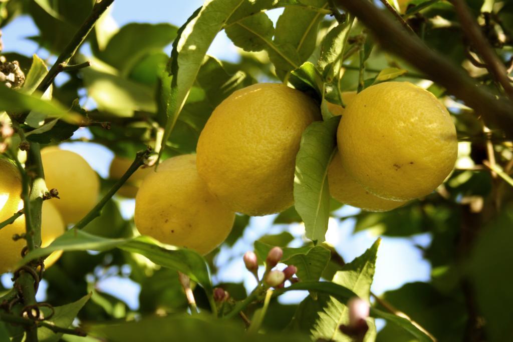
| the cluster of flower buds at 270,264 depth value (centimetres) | 48.4 |
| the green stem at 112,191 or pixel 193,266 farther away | green stem at 112,191 |
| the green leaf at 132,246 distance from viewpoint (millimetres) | 473 |
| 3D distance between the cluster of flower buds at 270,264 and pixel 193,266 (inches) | 1.6 |
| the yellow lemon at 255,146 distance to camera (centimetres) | 52.8 |
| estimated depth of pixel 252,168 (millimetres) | 530 |
